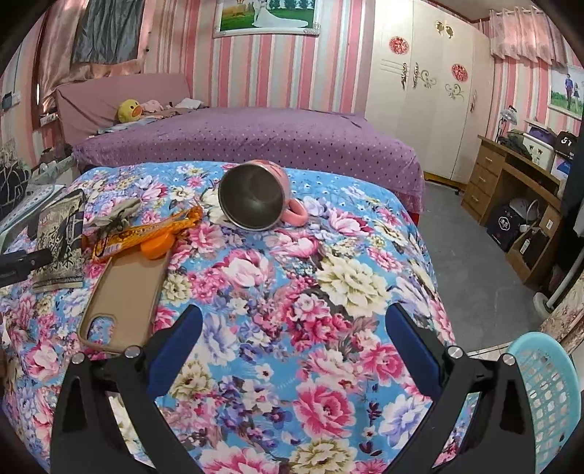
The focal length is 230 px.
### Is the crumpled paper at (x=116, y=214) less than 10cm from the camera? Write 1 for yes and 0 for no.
0

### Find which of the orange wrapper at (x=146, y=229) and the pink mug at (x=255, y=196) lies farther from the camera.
The pink mug is more distant.

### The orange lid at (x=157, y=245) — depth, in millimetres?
The depth is 194mm.

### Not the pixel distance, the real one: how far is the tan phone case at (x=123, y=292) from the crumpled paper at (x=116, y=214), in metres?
They're about 0.102m apart.

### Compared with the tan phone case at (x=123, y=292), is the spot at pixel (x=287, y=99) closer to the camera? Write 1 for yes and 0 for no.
0

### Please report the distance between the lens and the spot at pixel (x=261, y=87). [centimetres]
229.9cm.

